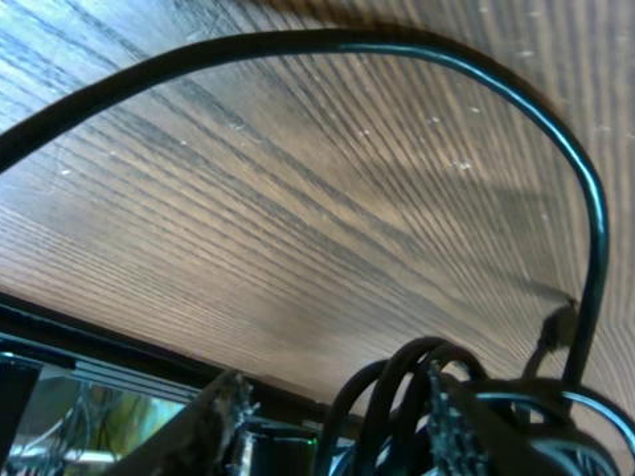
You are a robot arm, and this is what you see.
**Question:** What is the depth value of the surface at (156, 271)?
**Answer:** 200 mm

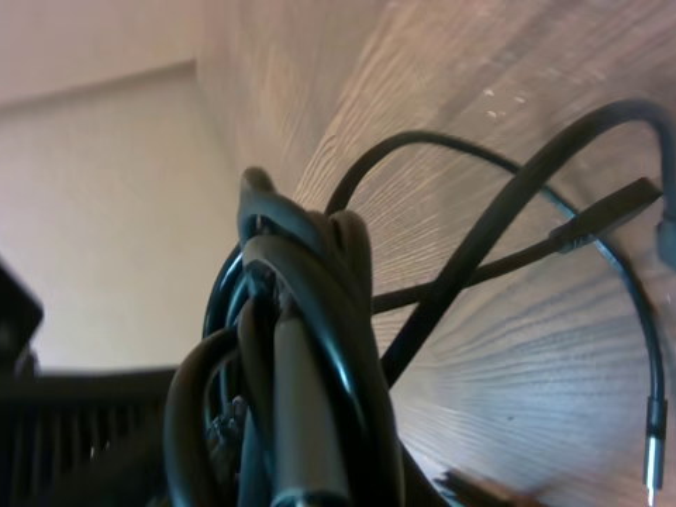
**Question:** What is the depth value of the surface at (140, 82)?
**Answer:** 883 mm

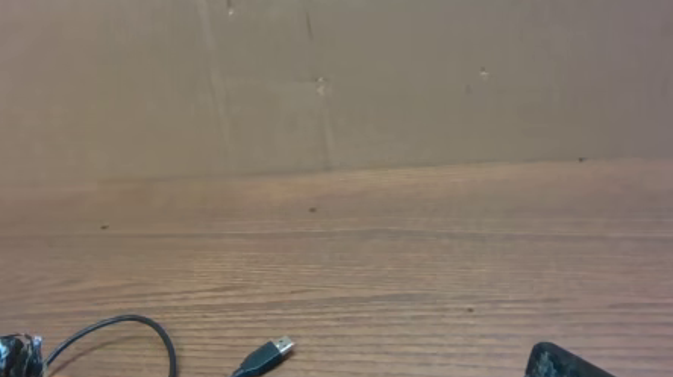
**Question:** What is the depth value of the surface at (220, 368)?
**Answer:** 359 mm

